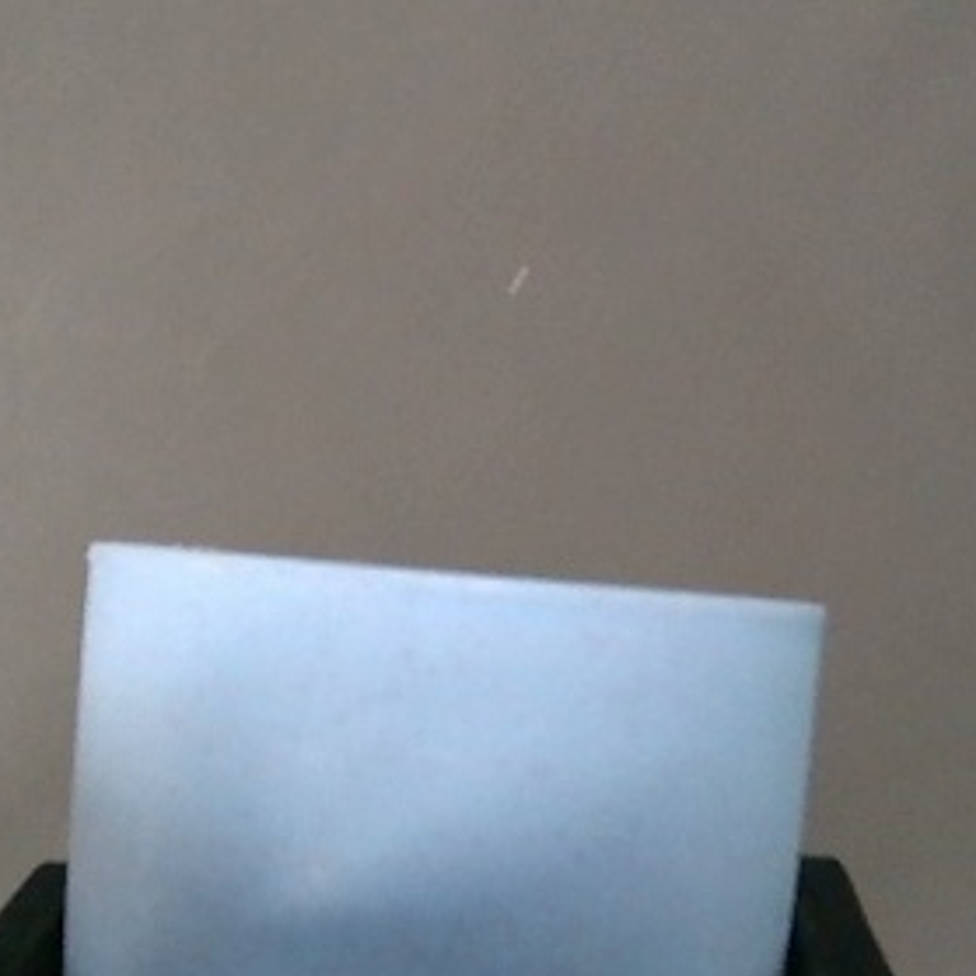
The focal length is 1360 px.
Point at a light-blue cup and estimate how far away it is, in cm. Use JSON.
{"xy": [432, 844], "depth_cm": 11.9}
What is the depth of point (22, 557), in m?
0.492
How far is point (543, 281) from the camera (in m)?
0.456
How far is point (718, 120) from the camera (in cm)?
44.0
